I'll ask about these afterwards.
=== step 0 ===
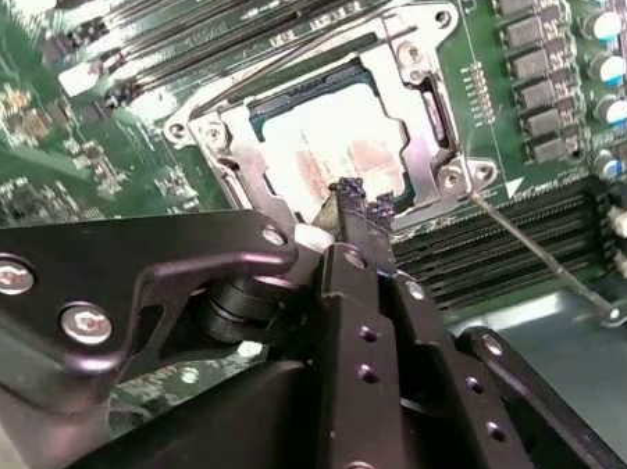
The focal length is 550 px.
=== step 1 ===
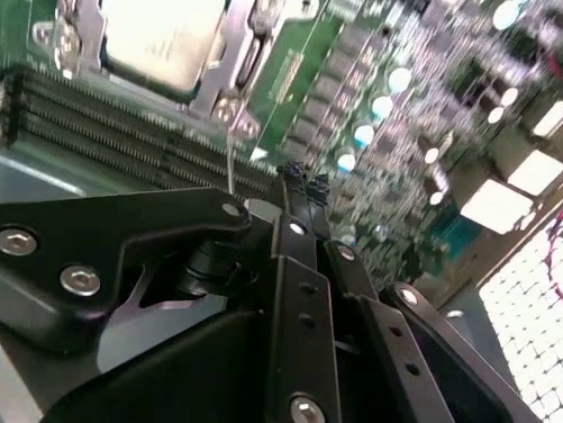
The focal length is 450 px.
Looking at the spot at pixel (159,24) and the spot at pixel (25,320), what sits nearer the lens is the spot at pixel (25,320).
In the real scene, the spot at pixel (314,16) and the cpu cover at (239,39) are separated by 3.0 cm, point to point.
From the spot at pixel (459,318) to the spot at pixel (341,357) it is 12.7 cm.
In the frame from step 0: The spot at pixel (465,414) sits 8.3 cm from the camera.
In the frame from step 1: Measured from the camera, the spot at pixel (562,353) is 14.5 cm away.
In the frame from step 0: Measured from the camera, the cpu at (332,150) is 18.7 cm away.
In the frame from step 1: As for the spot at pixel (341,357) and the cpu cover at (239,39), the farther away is the cpu cover at (239,39).
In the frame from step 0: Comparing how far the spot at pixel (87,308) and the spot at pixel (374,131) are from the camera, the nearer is the spot at pixel (87,308).
